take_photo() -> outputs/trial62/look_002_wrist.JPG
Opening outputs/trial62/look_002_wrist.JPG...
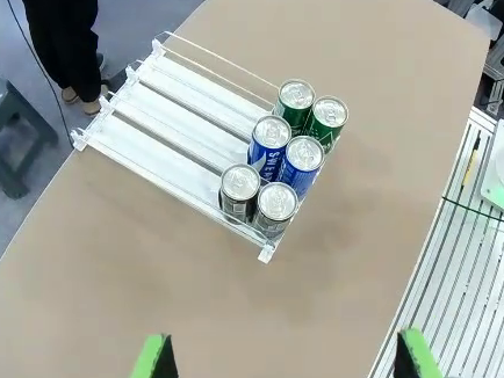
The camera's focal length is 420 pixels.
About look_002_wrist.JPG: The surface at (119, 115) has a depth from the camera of 27.6 inches.
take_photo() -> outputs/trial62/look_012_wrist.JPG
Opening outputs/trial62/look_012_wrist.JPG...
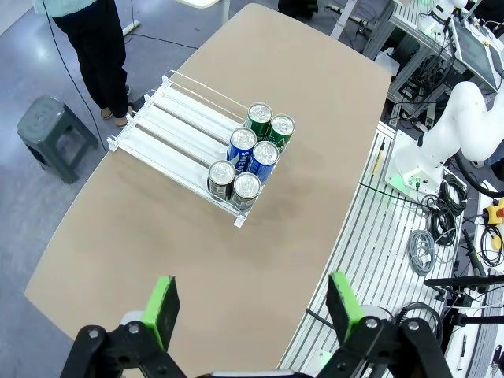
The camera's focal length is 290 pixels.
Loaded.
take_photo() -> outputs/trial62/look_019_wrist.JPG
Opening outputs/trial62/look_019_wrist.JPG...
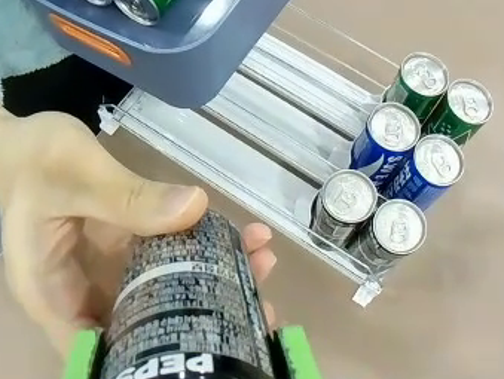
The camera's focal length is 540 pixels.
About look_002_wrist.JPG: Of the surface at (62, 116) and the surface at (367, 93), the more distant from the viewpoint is the surface at (62, 116).
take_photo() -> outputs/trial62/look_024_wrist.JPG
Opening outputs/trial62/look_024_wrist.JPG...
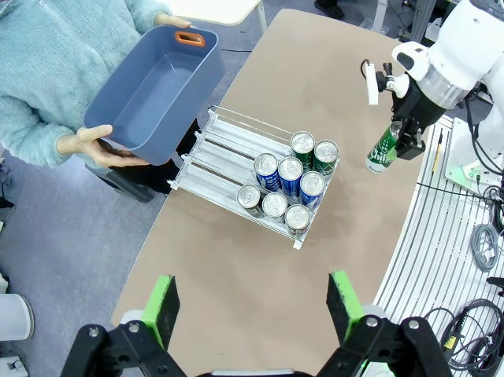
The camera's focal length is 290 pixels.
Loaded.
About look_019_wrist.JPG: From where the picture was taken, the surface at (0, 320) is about 21.8 inches away.
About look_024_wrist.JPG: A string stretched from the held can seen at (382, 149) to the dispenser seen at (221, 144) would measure 16.9 inches.
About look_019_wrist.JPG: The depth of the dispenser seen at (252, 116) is 25.4 inches.
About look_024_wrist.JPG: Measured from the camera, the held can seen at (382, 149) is 20.3 inches away.
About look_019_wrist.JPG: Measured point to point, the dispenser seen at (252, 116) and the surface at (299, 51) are 4.7 inches apart.
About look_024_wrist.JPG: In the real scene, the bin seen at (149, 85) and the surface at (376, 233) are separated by 25.4 inches, point to point.
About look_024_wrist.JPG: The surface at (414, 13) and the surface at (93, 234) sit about 122.8 inches from each other.
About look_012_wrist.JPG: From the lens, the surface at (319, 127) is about 29.9 inches away.
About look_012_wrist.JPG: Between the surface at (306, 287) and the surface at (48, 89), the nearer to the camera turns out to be the surface at (306, 287).
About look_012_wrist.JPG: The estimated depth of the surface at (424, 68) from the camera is 71.9 inches.
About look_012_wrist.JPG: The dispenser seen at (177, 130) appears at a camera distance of 26.8 inches.
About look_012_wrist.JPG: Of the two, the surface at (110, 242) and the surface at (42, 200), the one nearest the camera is the surface at (110, 242).
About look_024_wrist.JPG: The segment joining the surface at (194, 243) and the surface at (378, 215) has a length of 18.4 inches.
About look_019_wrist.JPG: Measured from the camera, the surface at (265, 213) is 23.8 inches away.
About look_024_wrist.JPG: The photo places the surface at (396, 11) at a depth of 73.9 inches.
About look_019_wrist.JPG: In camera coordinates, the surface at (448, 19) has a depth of 28.4 inches.
